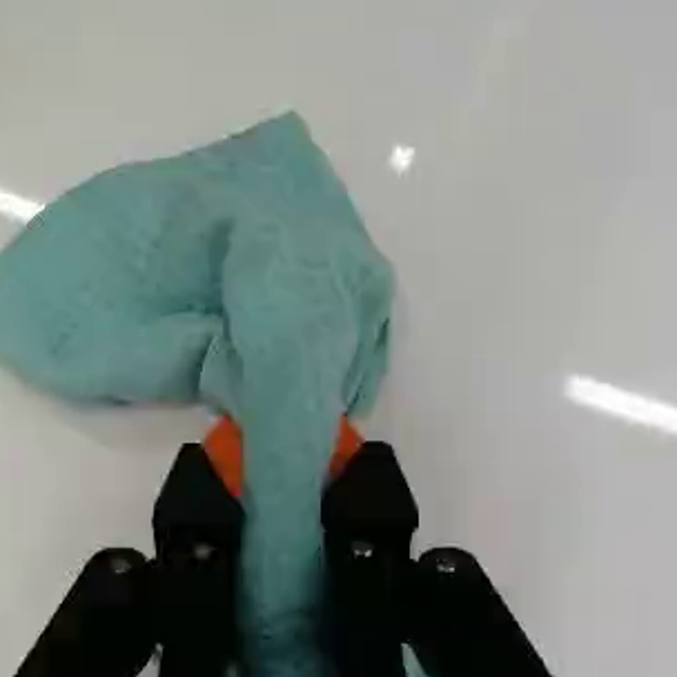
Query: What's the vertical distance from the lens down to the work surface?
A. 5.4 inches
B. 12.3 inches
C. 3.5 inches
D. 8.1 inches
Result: D
